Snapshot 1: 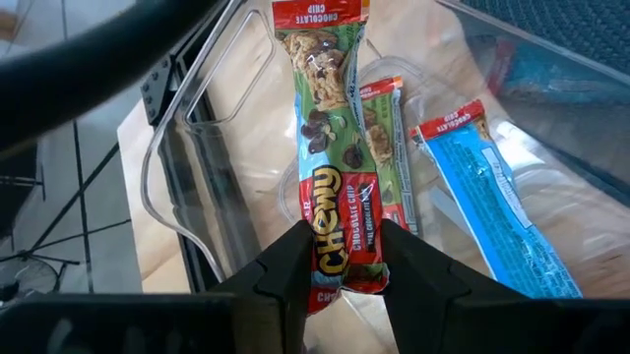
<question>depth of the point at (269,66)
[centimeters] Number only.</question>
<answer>29</answer>
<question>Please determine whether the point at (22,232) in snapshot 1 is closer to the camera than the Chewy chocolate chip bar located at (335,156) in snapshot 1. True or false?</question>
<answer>False.</answer>
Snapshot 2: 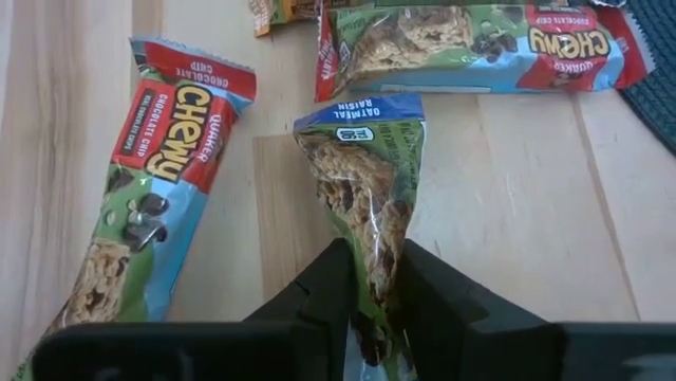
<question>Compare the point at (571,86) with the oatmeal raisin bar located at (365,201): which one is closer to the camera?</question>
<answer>oatmeal raisin bar located at (365,201)</answer>
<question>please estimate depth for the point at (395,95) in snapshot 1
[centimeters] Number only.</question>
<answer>20</answer>
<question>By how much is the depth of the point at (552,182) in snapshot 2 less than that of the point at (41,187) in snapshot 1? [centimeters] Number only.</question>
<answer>300</answer>
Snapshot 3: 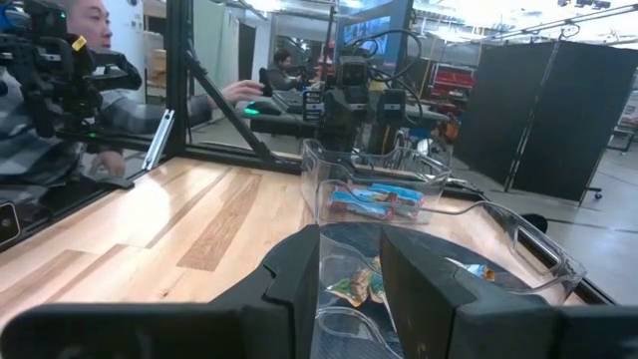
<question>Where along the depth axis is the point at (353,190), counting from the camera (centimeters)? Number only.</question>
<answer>57</answer>
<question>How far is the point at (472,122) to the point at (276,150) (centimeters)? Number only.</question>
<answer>463</answer>
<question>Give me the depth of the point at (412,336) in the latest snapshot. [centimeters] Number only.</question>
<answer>8</answer>
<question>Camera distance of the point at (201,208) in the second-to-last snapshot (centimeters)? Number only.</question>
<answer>12</answer>
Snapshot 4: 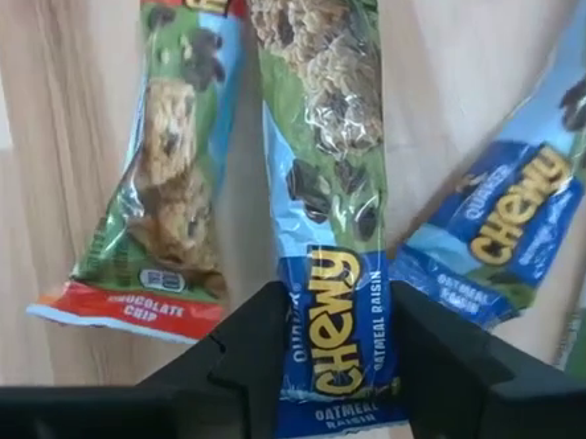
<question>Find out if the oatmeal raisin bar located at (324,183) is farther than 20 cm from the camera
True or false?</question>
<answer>False.</answer>
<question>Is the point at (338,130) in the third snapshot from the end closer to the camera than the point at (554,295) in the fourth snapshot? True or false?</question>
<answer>True.</answer>
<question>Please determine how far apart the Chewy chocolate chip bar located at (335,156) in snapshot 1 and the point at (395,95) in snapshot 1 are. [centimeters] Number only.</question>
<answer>12</answer>
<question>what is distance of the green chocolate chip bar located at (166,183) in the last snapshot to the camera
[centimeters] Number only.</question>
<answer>10</answer>
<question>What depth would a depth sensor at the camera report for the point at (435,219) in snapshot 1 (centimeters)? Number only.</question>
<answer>19</answer>
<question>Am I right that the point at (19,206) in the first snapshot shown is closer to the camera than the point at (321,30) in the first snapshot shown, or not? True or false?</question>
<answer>False.</answer>
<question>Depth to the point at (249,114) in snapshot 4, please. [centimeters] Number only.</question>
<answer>13</answer>
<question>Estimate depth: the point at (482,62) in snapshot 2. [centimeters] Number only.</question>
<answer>12</answer>
